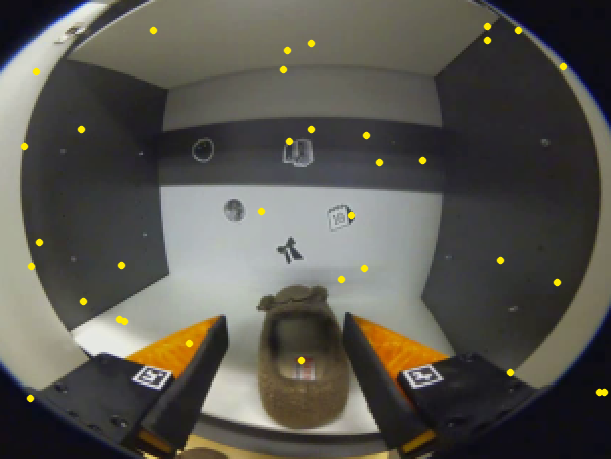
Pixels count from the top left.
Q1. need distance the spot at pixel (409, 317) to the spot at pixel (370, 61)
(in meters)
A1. 0.46 m

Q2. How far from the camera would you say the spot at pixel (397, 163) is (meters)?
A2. 0.31 m

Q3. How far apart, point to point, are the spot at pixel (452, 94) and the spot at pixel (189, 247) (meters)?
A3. 0.54 m

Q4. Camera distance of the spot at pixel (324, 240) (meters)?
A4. 0.36 m

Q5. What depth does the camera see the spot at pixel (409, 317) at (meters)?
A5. 0.31 m

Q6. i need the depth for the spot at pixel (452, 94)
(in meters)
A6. 0.22 m

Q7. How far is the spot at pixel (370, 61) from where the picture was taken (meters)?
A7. 0.25 m

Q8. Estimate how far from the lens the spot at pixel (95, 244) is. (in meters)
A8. 0.22 m

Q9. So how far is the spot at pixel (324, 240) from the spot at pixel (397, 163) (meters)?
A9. 0.18 m

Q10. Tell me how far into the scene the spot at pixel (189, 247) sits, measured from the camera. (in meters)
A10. 0.39 m

